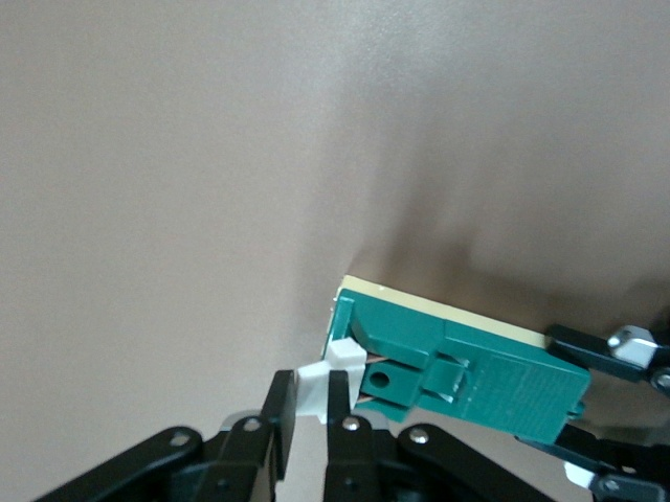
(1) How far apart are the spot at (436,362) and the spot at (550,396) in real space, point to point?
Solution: around 54 mm
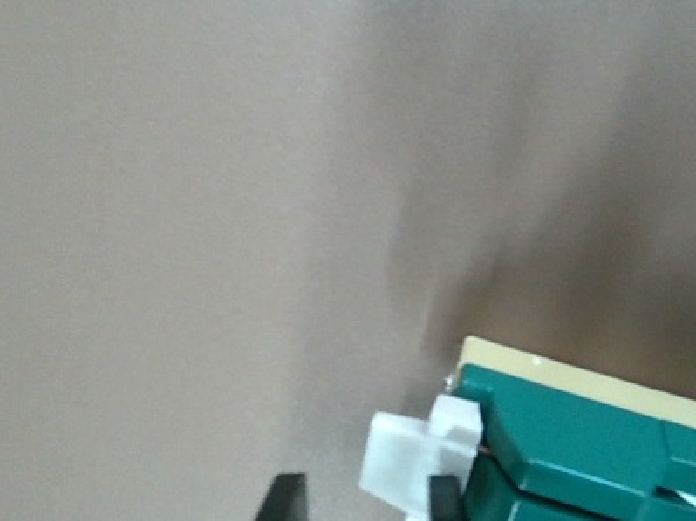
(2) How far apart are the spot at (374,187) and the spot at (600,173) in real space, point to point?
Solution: around 56 mm
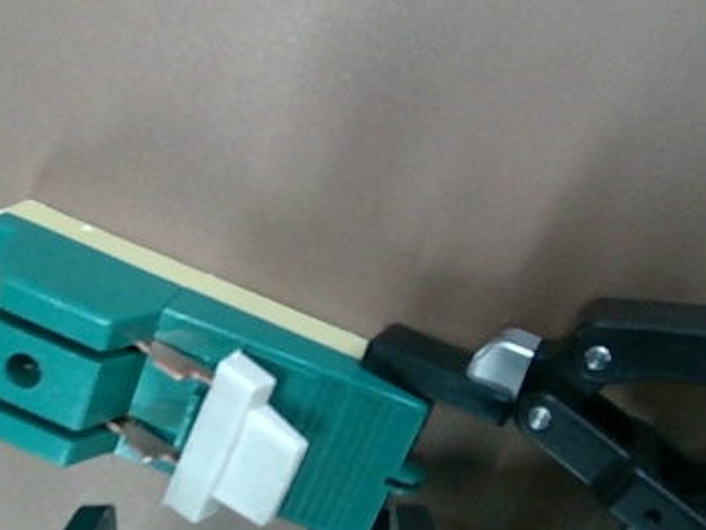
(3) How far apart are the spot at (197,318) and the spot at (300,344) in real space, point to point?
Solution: around 26 mm
